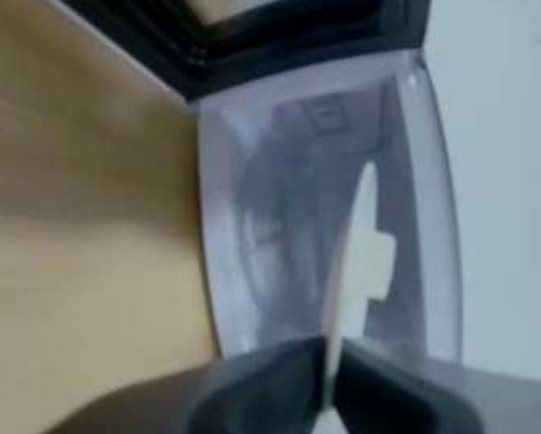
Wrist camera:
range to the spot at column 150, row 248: 8.2 inches
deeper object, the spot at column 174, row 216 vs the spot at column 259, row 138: the spot at column 259, row 138
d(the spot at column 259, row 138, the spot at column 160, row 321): 9.0 inches
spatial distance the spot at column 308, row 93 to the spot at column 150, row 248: 7.9 inches
